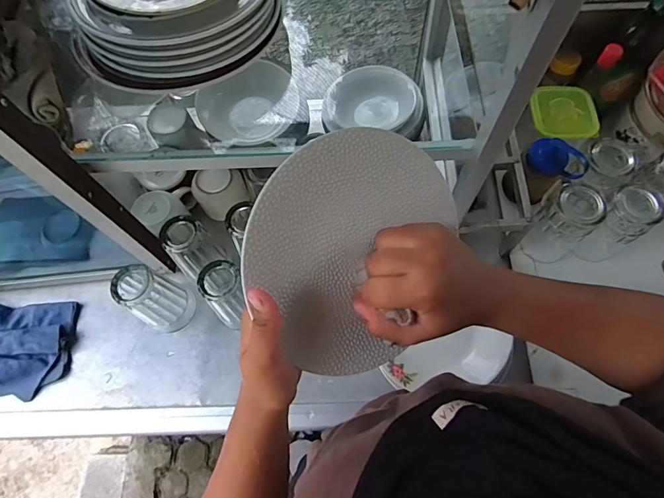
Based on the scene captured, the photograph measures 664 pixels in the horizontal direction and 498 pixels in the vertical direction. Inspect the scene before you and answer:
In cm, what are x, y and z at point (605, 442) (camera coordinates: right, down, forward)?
(16.4, 11.6, 24.1)

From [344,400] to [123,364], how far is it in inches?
13.21

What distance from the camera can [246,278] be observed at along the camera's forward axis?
0.292 metres

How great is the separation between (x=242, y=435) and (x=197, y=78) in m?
0.424

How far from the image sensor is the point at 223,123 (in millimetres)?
706

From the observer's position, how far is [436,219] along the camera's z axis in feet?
1.224

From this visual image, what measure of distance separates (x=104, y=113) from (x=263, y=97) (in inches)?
12.25

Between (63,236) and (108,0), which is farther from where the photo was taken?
(63,236)

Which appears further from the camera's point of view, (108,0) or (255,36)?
(255,36)

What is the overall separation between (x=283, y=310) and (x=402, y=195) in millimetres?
143

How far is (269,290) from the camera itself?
1.009 ft

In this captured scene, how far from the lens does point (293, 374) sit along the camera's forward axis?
32.2cm

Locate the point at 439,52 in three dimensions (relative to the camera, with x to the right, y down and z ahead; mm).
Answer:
(171, -311, 642)

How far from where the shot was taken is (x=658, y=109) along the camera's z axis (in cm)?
60.6

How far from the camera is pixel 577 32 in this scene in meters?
0.629

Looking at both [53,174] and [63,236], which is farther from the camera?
[63,236]

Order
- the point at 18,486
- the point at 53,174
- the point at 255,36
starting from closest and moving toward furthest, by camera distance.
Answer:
the point at 53,174, the point at 255,36, the point at 18,486

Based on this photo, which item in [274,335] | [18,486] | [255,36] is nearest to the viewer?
[274,335]

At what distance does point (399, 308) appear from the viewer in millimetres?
303

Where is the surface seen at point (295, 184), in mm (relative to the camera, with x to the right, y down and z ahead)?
(-26, -47, 302)

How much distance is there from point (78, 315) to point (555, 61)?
2.848 ft

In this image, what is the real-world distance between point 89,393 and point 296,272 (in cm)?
47.2

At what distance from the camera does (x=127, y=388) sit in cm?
60.9
